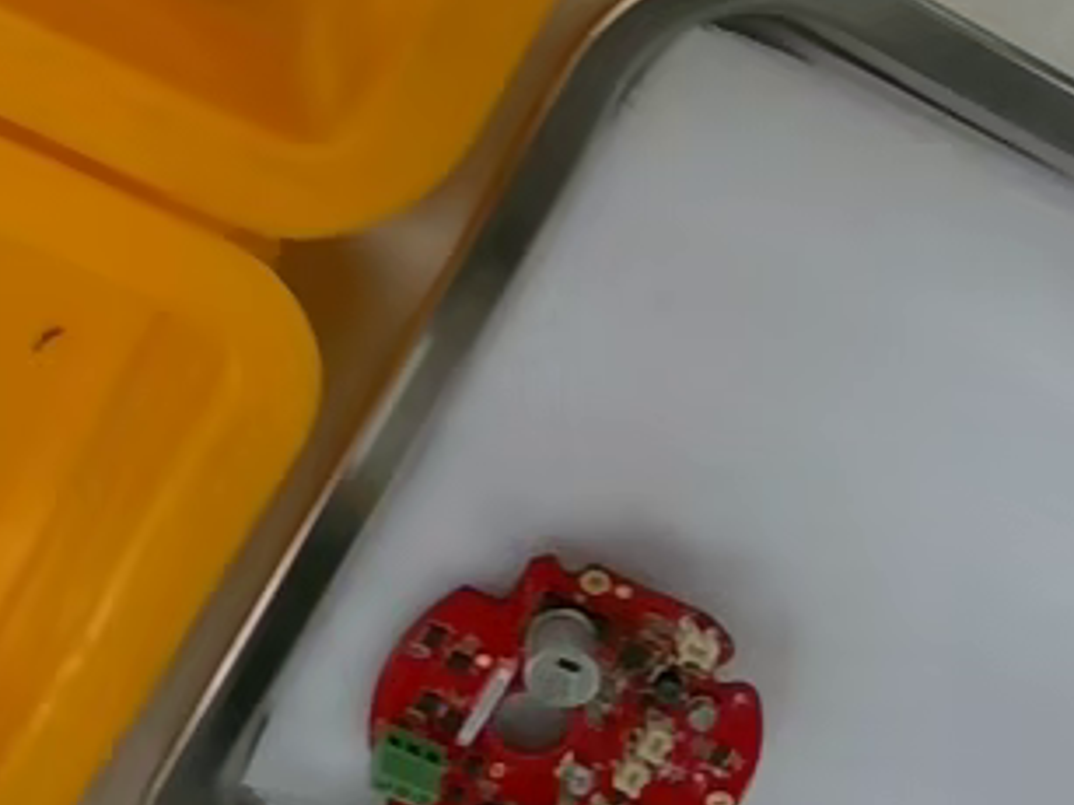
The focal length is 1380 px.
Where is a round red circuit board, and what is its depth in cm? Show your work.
Position in the image: (659, 740)
Edges: (389, 659), (745, 786)
Apparent size = sqrt((745 - 389)^2 + (786 - 659)^2) = 378 px
True size: about 9.0 cm
Depth = focal length * true size / apparent size = 1380 * 9.0 / 378 = 32.9 cm
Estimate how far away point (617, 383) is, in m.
0.294
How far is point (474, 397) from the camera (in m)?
0.293
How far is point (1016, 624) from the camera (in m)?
0.329
